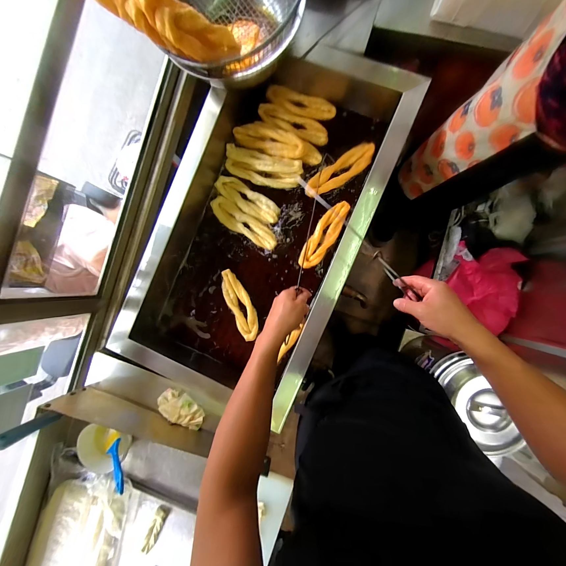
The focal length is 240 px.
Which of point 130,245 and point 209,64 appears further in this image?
point 130,245

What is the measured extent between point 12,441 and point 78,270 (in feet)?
3.00

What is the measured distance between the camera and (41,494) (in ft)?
2.46

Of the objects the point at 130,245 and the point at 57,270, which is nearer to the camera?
the point at 130,245

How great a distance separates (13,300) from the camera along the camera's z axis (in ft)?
1.87

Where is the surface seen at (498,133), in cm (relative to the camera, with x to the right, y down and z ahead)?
(47.6, -33.2, 53.4)

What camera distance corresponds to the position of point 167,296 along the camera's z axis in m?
0.85

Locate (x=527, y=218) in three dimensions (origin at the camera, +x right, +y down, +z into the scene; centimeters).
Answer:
(102.7, -27.0, 101.1)

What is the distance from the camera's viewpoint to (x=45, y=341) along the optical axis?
1.31 metres

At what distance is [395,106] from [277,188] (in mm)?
390

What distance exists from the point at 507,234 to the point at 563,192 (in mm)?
229

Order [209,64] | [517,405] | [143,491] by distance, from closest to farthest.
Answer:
[517,405] → [209,64] → [143,491]

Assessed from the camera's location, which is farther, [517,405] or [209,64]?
[209,64]

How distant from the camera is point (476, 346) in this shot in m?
0.35

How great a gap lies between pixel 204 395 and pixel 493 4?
4.017 feet

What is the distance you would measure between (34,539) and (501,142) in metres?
1.75

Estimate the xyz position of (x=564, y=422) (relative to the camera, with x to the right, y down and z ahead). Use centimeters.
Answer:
(34.1, 16.8, 29.2)

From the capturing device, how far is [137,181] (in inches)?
30.43

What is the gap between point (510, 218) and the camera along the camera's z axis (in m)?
1.05

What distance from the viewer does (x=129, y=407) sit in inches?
29.47

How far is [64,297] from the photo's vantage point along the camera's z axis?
2.273 ft

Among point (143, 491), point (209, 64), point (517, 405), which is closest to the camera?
point (517, 405)

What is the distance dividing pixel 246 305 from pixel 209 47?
0.63 m
